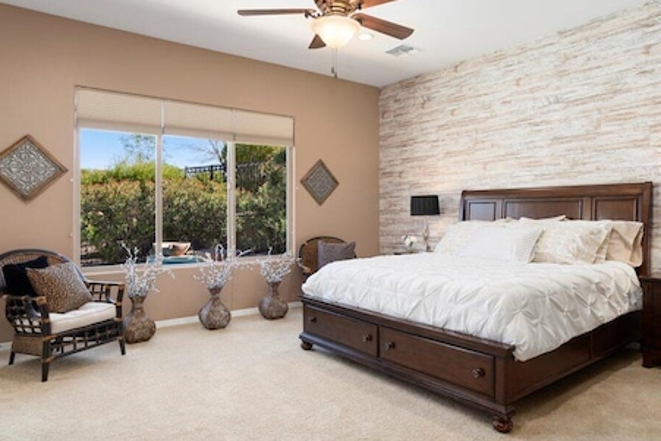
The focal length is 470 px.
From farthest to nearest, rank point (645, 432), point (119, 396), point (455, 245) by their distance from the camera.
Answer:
point (455, 245), point (119, 396), point (645, 432)

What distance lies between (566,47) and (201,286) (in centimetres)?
478

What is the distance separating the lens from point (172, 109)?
530cm

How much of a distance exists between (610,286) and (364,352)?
196 cm

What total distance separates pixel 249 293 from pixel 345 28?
12.1 ft

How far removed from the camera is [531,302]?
9.07ft

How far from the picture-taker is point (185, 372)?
12.3 feet

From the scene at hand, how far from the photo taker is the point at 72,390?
11.1 feet

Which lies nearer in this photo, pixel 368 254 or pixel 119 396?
pixel 119 396

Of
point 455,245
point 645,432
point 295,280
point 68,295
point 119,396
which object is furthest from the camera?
point 295,280

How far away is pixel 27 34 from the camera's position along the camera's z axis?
178 inches

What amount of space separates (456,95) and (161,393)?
4.71 m

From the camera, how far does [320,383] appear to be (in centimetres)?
344

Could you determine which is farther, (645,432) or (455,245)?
(455,245)

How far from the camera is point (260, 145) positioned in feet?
19.7

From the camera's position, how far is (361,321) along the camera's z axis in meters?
3.66

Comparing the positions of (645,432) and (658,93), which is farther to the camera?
(658,93)

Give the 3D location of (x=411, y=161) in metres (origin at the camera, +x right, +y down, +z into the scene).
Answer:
(1.15, -0.83, 6.53)

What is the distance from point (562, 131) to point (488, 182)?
104 cm

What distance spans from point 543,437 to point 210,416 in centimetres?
195

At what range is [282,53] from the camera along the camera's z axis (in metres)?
5.61

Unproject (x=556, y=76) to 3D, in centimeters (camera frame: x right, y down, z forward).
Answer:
(240, -152, 480)

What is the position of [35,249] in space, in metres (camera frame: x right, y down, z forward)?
(-2.67, 0.27, 4.43)
